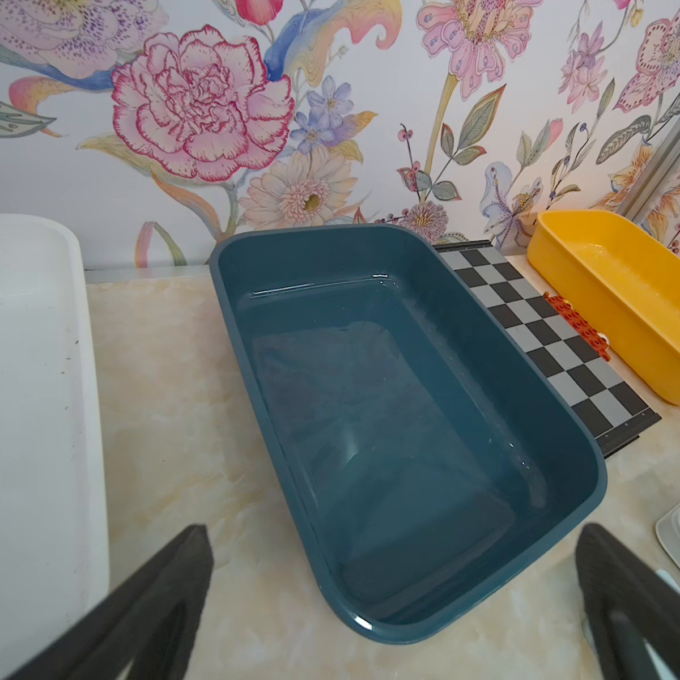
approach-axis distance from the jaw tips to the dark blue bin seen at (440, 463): 193 millimetres.
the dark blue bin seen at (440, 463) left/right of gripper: Right.
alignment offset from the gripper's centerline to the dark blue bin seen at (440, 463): Right 40 millimetres; down 166 millimetres.
